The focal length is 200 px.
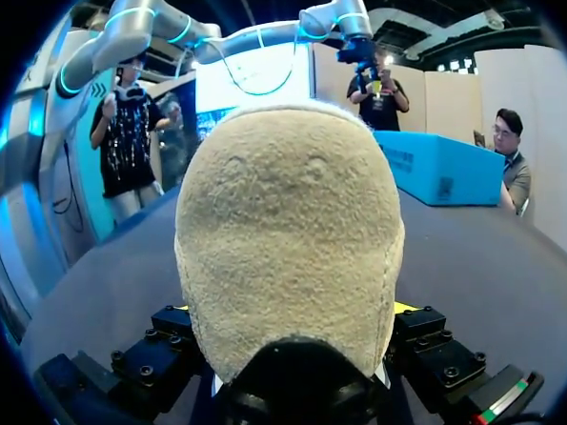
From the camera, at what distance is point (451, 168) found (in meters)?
0.287

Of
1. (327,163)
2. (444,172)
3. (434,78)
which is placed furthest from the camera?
(434,78)

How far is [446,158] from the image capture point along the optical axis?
28.1 cm

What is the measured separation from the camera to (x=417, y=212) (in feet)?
0.954

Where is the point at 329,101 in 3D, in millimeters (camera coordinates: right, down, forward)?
(420, -1085, 1700)

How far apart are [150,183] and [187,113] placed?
1.322 metres

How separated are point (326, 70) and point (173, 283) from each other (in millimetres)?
2096

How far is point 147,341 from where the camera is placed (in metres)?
0.054

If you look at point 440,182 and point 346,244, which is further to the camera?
point 440,182

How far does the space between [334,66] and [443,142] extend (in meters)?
1.884

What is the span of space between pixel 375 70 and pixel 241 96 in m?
1.465

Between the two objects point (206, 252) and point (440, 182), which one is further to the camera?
point (440, 182)

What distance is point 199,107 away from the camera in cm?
159.4

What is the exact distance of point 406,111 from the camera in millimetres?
1436

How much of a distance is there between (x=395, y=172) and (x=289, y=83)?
155.3cm

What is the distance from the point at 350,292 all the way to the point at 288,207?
0.029 meters

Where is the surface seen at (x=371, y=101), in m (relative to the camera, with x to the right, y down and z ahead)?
(0.747, -0.998, 1.456)

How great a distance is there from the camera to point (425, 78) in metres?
1.613

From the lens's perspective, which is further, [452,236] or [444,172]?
[444,172]

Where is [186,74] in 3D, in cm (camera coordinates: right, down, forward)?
(-123.8, -171.9, 184.6)

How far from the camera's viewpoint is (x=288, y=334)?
0.048 meters

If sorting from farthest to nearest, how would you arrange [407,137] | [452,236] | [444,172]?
[407,137]
[444,172]
[452,236]

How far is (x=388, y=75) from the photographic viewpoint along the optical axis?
122.0 centimetres
